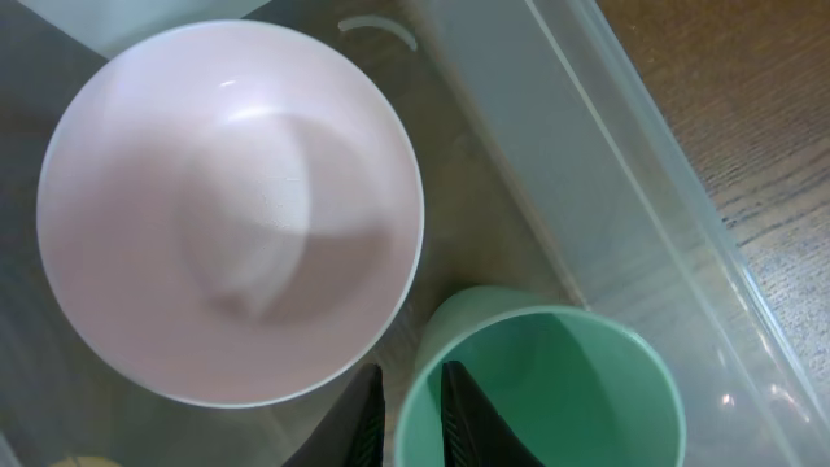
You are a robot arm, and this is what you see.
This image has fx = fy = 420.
The width of the pink bowl seen at 231,195 is 12 cm.
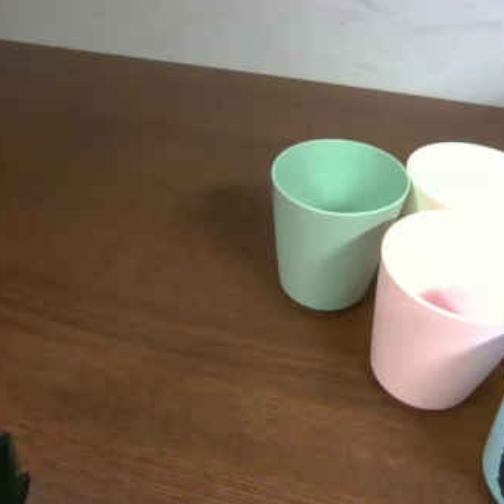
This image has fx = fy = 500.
The width of the soft pink plastic cup seen at 467,285 is 10 cm.
